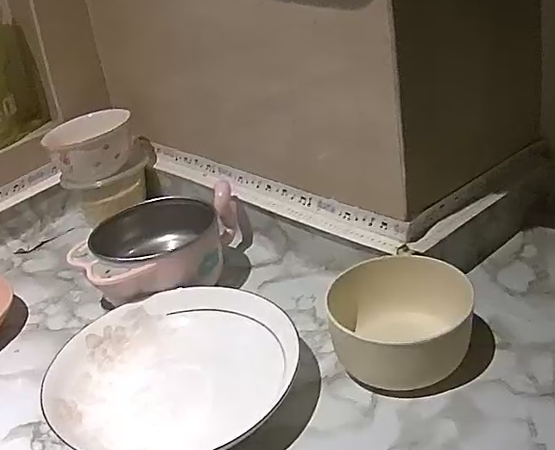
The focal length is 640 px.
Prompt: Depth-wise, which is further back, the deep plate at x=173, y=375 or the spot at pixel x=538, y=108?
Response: The spot at pixel x=538, y=108 lies farther out.

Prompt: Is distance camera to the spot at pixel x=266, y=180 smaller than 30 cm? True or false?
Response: False.

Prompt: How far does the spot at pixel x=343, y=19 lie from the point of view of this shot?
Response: Approximately 48 cm.

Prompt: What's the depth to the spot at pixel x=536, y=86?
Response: Around 62 cm.

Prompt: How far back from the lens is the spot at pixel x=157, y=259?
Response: 54 cm, roughly.

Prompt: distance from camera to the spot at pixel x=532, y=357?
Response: It's 46 cm away.

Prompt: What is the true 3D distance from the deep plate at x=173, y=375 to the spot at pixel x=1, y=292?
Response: 25 cm

